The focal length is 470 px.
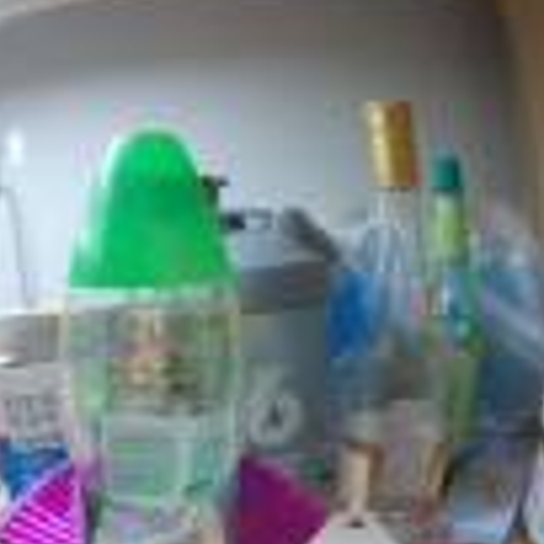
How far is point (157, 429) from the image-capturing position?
0.103m

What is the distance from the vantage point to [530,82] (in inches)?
17.16

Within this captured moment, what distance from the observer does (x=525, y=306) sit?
0.328 metres

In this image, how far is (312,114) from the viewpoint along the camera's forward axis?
541mm

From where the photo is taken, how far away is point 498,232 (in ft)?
1.058

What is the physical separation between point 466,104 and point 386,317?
43.1 cm

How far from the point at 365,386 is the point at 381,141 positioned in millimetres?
143

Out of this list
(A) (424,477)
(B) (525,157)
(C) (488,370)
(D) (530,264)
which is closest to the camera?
(A) (424,477)

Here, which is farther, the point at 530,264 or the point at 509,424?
the point at 509,424

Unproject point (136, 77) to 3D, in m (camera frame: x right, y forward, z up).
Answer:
(-0.154, 0.513, 0.237)

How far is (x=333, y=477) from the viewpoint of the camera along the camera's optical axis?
32.0 cm

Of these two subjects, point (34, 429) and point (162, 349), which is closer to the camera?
point (162, 349)

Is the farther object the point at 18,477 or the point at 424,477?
the point at 18,477

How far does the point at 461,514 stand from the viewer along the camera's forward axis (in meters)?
0.269

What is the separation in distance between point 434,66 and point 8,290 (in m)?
0.630

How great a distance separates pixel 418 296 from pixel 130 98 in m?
0.418

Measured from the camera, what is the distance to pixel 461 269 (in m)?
0.320

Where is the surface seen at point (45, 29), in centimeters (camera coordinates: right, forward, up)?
(-27.3, 49.0, 31.8)

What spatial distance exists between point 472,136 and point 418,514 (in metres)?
0.480

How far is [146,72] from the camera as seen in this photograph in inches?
20.23

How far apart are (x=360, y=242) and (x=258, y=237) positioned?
10.6 cm

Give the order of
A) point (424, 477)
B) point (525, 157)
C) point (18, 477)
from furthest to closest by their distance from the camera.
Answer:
1. point (525, 157)
2. point (18, 477)
3. point (424, 477)

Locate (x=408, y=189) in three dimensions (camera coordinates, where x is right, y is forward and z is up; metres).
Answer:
(0.081, 0.262, 0.047)
